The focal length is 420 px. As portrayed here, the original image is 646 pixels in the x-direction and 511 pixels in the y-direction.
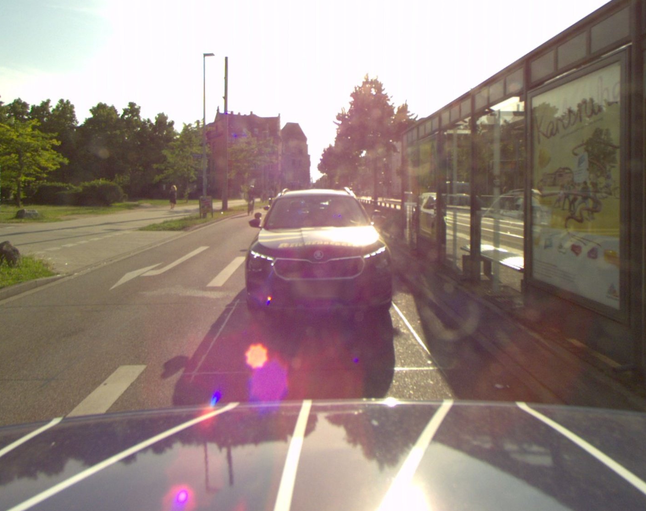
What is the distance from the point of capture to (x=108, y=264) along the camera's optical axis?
31.6ft

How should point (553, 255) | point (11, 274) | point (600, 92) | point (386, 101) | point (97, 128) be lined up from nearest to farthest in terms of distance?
point (600, 92)
point (553, 255)
point (11, 274)
point (386, 101)
point (97, 128)

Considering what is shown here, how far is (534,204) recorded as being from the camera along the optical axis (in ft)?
12.8

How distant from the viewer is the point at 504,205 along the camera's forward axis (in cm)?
3013

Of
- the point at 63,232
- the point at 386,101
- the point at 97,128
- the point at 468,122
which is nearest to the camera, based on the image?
the point at 468,122

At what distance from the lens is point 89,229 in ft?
51.7

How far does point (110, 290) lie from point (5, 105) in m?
51.4

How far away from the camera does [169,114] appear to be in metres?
58.5

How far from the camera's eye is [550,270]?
12.1 ft

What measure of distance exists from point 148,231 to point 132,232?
2.16 ft

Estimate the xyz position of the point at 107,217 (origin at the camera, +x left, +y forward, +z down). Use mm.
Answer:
(11131, 21026, -1983)

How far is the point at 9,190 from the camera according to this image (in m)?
33.7

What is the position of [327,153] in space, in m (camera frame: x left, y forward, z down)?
(-0.35, 33.85, -8.54)

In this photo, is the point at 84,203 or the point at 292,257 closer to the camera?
the point at 292,257

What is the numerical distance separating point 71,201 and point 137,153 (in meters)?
20.2

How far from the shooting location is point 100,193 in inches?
1308

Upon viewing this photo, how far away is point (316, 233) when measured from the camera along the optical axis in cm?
644

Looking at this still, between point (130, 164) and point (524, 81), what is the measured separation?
5583cm

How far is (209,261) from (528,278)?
7.58 meters

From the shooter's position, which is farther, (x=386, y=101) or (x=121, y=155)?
(x=121, y=155)

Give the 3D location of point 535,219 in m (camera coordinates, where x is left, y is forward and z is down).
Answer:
(-1.96, 3.93, -0.35)

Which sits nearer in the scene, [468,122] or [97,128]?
[468,122]

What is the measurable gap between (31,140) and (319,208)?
29.9 metres
